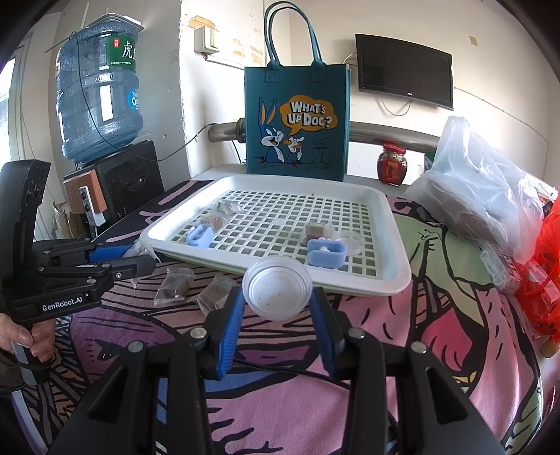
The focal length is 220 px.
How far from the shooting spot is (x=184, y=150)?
545 millimetres

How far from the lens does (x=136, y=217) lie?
36.3 centimetres

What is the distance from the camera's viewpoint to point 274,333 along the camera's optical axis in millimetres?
170

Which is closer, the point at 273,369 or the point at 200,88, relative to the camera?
the point at 273,369

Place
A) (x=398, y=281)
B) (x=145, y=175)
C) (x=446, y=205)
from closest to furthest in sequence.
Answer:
(x=398, y=281) → (x=446, y=205) → (x=145, y=175)

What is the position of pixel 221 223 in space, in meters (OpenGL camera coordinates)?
(-0.077, 0.018, -0.291)

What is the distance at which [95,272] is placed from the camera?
111mm

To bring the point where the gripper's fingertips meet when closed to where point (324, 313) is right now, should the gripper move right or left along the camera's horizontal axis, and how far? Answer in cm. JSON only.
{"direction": "right", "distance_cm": 2.1}

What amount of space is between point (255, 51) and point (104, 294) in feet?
3.584

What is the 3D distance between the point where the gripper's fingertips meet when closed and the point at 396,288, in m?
0.105

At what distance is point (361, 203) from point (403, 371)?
331 millimetres

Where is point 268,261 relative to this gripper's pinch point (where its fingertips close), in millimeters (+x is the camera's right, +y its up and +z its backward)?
(-6, 21, -3)

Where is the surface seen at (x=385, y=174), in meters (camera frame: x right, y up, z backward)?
(0.276, 0.157, -0.485)

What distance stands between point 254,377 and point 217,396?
3.3 cm

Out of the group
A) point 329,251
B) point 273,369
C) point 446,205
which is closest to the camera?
point 273,369

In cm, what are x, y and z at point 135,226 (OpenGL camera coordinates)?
(-25.9, 1.7, -33.2)

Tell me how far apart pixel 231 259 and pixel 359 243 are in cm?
15.5

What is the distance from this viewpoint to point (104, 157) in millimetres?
367

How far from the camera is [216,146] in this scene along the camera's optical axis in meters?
0.671

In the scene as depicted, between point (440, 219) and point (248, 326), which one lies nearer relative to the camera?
point (248, 326)

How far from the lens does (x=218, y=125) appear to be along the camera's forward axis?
60.9 cm

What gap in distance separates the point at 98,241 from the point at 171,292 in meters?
0.253

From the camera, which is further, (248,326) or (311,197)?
(311,197)

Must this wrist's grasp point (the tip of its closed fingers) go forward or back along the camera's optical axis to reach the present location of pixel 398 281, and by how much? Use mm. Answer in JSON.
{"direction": "forward", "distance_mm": 36}

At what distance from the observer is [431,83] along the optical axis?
0.919 meters

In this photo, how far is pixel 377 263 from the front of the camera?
223mm

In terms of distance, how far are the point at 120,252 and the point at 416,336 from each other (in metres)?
0.288
